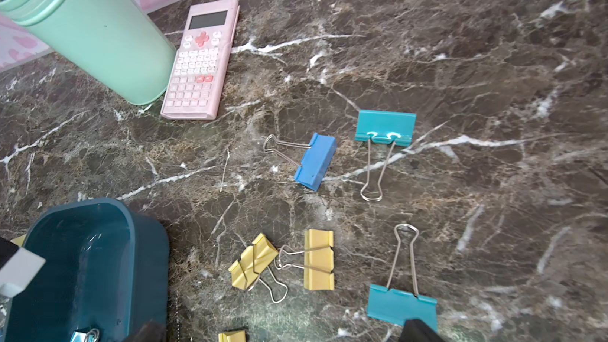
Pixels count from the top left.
Q: how long is the pink calculator actually, not in the image
Tell me briefly.
A: At full length, the pink calculator measures close to 163mm.
Q: What depth does the camera see the pink calculator at? Use a full sentence.
A: The pink calculator has a depth from the camera of 319mm.
Q: How far are the pink calculator at [192, 96] and the blue clip at [314, 164] from each other? Use a full sentence.
A: The blue clip at [314, 164] lies at a distance from the pink calculator at [192, 96] of about 183mm.
